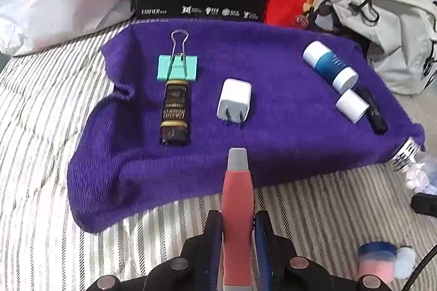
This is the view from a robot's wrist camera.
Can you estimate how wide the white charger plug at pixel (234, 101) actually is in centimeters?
2.7
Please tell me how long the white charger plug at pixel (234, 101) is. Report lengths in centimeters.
4.1
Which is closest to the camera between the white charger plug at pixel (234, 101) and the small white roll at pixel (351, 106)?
white charger plug
